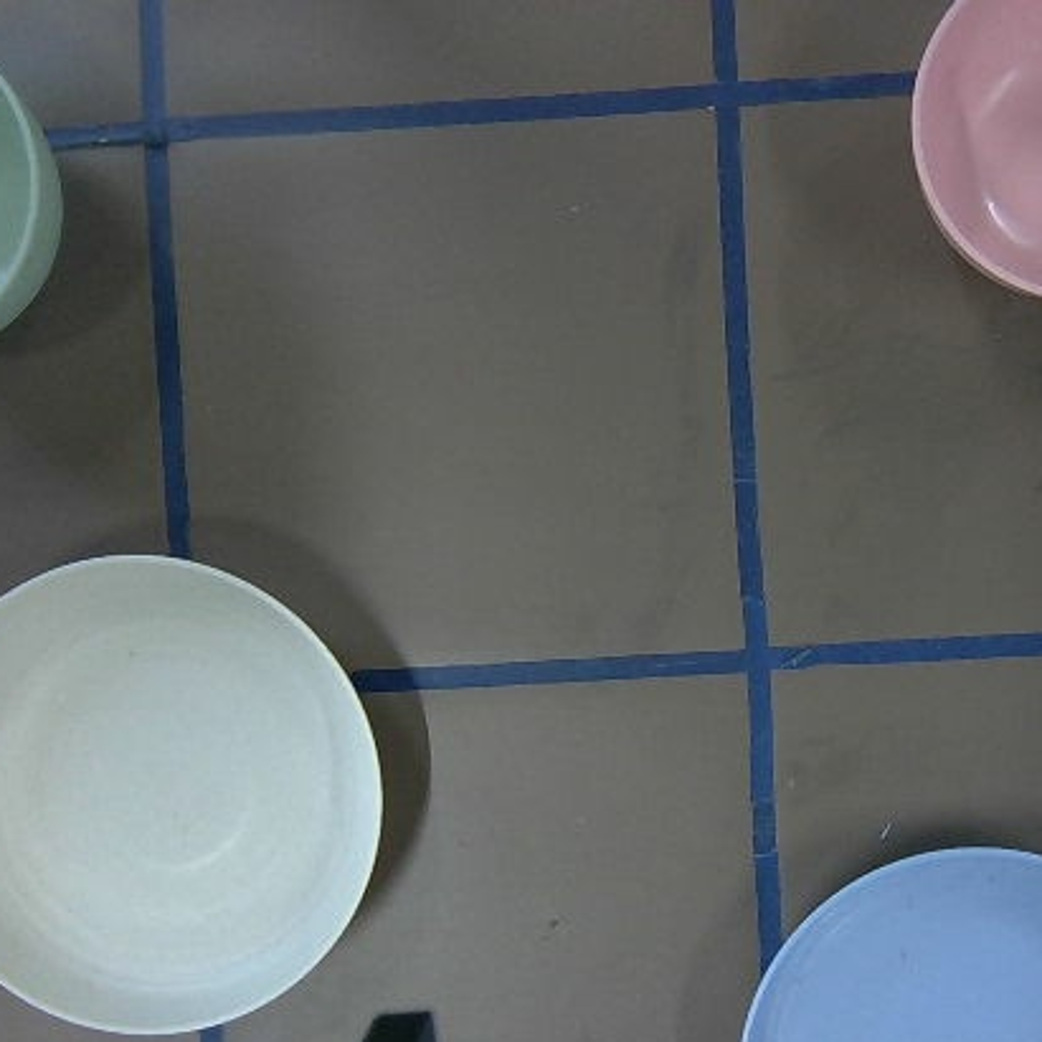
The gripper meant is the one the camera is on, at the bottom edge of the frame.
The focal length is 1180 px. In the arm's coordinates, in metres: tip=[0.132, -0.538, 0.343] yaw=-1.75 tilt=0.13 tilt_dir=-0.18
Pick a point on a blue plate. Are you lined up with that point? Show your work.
Blue plate: pixel (979, 1040)
Going straight down, the gripper lands at: (740, 764)
Error right in the picture ≈ 0.100 m
Error up in the picture ≈ -0.122 m
Picture right, in the arm's axes = (cos(yaw), sin(yaw)) = (cos(-1.75), sin(-1.75)) = (-0.178, -0.984)
Picture up, in the arm's axes = (-sin(yaw), cos(yaw)) = (0.984, -0.178)
Move = error right × picture right + error up × picture up = 0.100 × (-0.178, -0.984) + (-0.122) × (0.984, -0.178) = (-0.138, -0.077) m
Goal = tip + move = (0.132, -0.538) + (-0.138, -0.077) = (-0.006, -0.615) m
Length of the move = √((-0.138)² + (-0.077)²) = 0.158 m
Lined up (within 0.02 m)? 0.158 ≥ 0.02, so no
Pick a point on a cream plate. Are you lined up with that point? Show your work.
Cream plate: pixel (140, 792)
Going straight down, the gripper lands at: (740, 764)
Error right in the picture ≈ -0.258 m
Error up in the picture ≈ -0.005 m
Picture right, in the arm's axes = (cos(yaw), sin(yaw)) = (cos(-1.75), sin(-1.75)) = (-0.178, -0.984)
Picture up, in the arm's axes = (-sin(yaw), cos(yaw)) = (0.984, -0.178)
Move = error right × picture right + error up × picture up = -0.258 × (-0.178, -0.984) + (-0.005) × (0.984, -0.178) = (0.041, 0.255) m
Goal = tip + move = (0.132, -0.538) + (0.041, 0.255) = (0.173, -0.283) m
Length of the move = √(0.041² + 0.255²) = 0.258 m
Lined up (within 0.02 m)? 0.258 ≥ 0.02, so no
